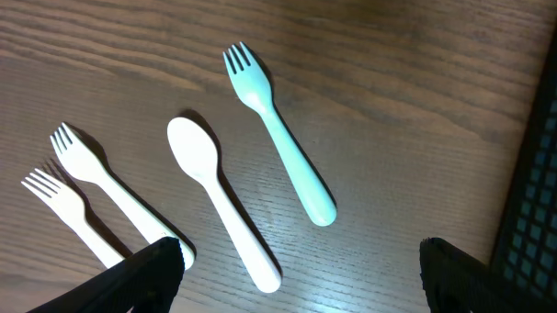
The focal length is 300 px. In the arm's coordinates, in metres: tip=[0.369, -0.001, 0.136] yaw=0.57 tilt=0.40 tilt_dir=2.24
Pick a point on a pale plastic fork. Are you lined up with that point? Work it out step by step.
Pale plastic fork: at (250, 82)
Spot straight below the gripper: (302, 180)
Gap right in the picture ≈ -0.040 m
Gap up in the picture ≈ 0.076 m
Picture right, in the arm's axes = (cos(yaw), sin(yaw)) = (cos(0.57), sin(0.57)) = (0.842, 0.540)
Picture up, in the arm's axes = (-sin(yaw), cos(yaw)) = (-0.540, 0.842)
Move = gap right × picture right + gap up × picture up = -0.040 × (0.842, 0.540) + 0.076 × (-0.540, 0.842) = (-0.075, 0.042) m
Target = tip + move = (0.369, -0.001) + (-0.075, 0.042) = (0.294, 0.041) m
Distance to move = √((-0.075)² + 0.042²) = 0.086 m
Lined up (within 0.02 m)? 0.086 ≥ 0.02, so no
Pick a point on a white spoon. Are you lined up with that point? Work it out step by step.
White spoon: at (190, 141)
Spot straight below the gripper: (302, 180)
Gap right in the picture ≈ -0.088 m
Gap up in the picture ≈ 0.029 m
Picture right, in the arm's axes = (cos(yaw), sin(yaw)) = (cos(0.57), sin(0.57)) = (0.842, 0.540)
Picture up, in the arm's axes = (-sin(yaw), cos(yaw)) = (-0.540, 0.842)
Move = gap right × picture right + gap up × picture up = -0.088 × (0.842, 0.540) + 0.029 × (-0.540, 0.842) = (-0.090, -0.023) m
Target = tip + move = (0.369, -0.001) + (-0.090, -0.023) = (0.279, -0.024) m
Distance to move = √((-0.090)² + (-0.023)²) = 0.093 m
Lined up (within 0.02 m)? 0.093 ≥ 0.02, so no
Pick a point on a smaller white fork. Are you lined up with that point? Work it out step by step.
Smaller white fork: at (56, 194)
Spot straight below the gripper: (302, 180)
Gap right in the picture ≈ -0.208 m
Gap up in the picture ≈ -0.017 m
Picture right, in the arm's axes = (cos(yaw), sin(yaw)) = (cos(0.57), sin(0.57)) = (0.842, 0.540)
Picture up, in the arm's axes = (-sin(yaw), cos(yaw)) = (-0.540, 0.842)
Move = gap right × picture right + gap up × picture up = -0.208 × (0.842, 0.540) + (-0.017) × (-0.540, 0.842) = (-0.166, -0.127) m
Target = tip + move = (0.369, -0.001) + (-0.166, -0.127) = (0.203, -0.128) m
Distance to move = √((-0.166)² + (-0.127)²) = 0.209 m
Lined up (within 0.02 m)? 0.209 ≥ 0.02, so no
